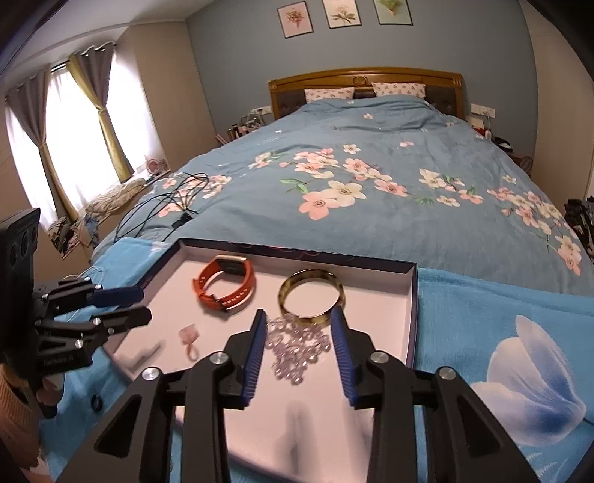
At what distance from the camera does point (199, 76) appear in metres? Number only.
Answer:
2.113
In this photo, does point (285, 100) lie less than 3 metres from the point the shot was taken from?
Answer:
yes
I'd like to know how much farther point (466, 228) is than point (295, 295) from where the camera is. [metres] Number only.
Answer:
0.141
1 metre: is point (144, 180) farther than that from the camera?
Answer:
yes
